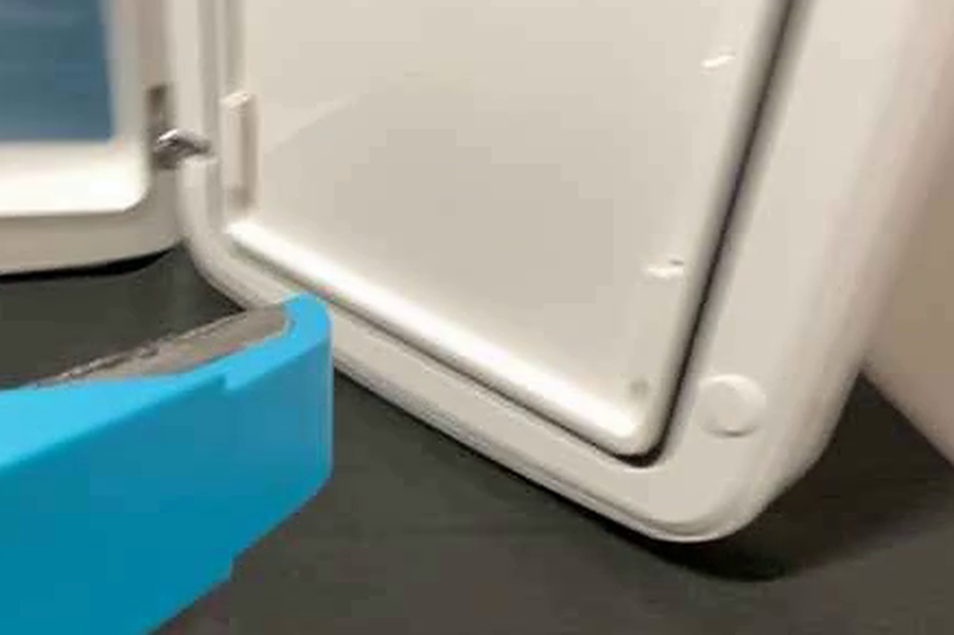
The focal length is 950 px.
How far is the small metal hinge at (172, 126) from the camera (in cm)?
39.0
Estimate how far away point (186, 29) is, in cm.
35.7
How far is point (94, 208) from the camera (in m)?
0.408
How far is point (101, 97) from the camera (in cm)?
46.1
